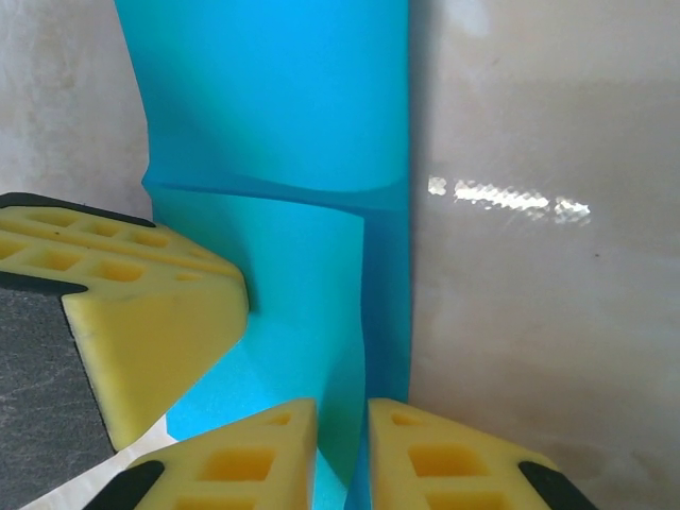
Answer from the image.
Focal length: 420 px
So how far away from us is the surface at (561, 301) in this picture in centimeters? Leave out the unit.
7.1
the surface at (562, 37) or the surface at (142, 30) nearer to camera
surface at (562, 37)
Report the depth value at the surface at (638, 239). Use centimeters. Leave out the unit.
6.3
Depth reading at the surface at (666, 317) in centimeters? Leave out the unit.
6.3
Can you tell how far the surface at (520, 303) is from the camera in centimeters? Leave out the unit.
7.5
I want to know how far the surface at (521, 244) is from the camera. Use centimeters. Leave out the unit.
7.3
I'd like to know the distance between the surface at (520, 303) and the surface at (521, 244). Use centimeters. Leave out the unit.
1.1
